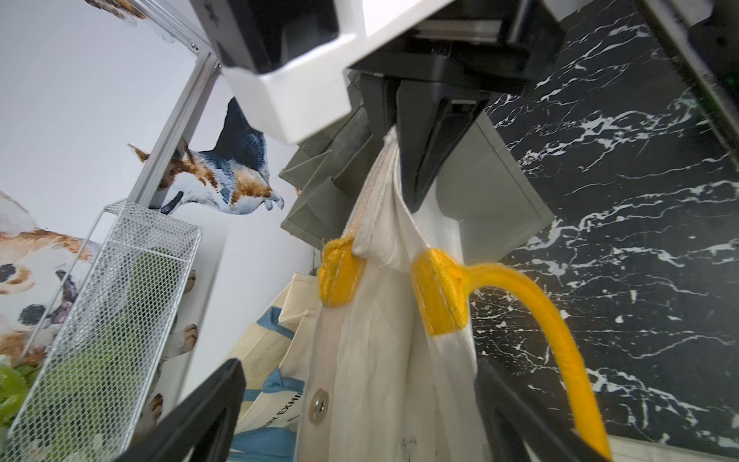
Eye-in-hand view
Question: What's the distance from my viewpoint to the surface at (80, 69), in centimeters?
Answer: 46.1 cm

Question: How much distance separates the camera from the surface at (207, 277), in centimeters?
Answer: 53.2 cm

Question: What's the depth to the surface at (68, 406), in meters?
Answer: 0.285 m

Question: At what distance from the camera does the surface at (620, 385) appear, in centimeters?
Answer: 28.0 cm

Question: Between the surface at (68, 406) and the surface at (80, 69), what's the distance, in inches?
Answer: 20.3 in

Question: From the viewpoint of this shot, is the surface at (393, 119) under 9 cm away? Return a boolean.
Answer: false

